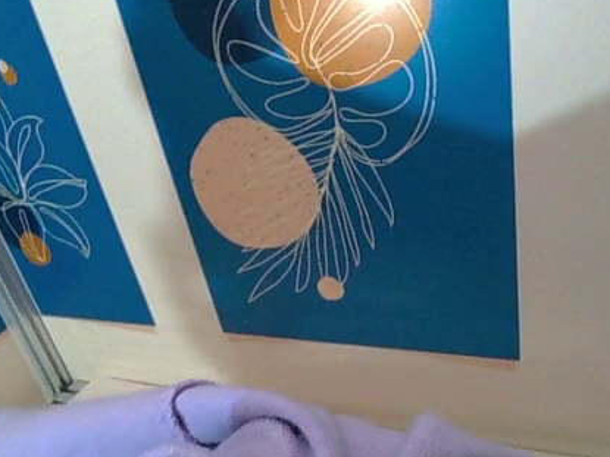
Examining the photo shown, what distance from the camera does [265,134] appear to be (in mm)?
658

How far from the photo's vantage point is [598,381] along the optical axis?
0.63m

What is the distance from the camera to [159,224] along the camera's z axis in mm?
790

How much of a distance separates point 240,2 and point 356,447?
0.58 metres

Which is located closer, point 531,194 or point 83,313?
point 531,194

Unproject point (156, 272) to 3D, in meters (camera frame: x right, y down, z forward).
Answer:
(-0.213, 0.064, 0.839)

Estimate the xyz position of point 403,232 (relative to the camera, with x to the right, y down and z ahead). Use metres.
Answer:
(0.111, 0.005, 0.644)

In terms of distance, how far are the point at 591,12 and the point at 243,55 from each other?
337 mm

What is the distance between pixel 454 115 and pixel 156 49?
340 millimetres

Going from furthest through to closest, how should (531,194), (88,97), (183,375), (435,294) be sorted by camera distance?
1. (183,375)
2. (88,97)
3. (435,294)
4. (531,194)

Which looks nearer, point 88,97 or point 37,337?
point 88,97

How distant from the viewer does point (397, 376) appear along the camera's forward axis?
2.443 feet

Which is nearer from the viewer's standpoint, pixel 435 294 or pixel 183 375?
pixel 435 294

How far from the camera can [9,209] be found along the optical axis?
90.4 cm

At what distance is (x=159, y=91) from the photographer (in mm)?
690

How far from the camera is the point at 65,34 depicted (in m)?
0.71

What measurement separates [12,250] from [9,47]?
1.130 ft

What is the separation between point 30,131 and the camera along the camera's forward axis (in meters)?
0.81

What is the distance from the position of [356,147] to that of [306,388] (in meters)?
0.38

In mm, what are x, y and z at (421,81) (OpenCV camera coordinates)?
(112, -141, 560)

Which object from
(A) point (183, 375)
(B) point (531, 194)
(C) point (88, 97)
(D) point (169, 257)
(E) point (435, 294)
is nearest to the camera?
(B) point (531, 194)

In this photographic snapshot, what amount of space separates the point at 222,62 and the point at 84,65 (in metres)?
0.19

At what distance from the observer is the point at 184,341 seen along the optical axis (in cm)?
88.6
